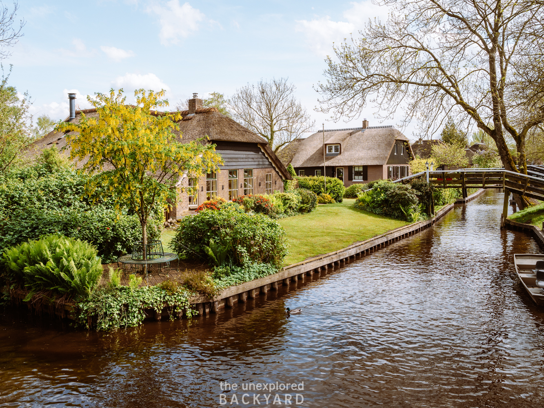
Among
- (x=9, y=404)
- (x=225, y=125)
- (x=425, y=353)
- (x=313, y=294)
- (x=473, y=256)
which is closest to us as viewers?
(x=9, y=404)

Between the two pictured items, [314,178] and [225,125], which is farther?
[314,178]

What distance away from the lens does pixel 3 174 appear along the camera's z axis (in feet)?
46.8

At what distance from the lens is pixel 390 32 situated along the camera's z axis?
2180cm

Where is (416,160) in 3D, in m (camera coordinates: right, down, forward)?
(15.42, -4.68, 44.76)

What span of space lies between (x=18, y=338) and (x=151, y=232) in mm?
4919

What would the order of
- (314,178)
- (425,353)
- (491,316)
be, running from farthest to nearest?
(314,178) > (491,316) > (425,353)

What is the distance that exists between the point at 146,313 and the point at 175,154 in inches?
158

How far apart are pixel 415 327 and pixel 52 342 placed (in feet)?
26.7

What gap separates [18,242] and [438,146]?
4918cm

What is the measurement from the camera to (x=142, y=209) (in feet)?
37.0

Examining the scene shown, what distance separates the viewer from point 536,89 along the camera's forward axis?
34.0ft

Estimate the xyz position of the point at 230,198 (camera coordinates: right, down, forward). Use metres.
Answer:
(-2.36, -0.34, 23.70)

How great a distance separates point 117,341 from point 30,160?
13.0 m

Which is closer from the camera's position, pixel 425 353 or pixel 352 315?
pixel 425 353

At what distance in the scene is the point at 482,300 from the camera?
11.9 m

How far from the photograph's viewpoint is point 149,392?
691 centimetres

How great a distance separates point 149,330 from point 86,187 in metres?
4.14

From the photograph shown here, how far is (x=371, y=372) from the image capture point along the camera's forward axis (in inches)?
304

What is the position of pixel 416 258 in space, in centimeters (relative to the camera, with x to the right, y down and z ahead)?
(597, 227, 1737)

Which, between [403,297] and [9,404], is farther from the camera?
[403,297]

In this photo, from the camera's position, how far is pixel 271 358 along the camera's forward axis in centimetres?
825

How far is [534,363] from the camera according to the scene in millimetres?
8075
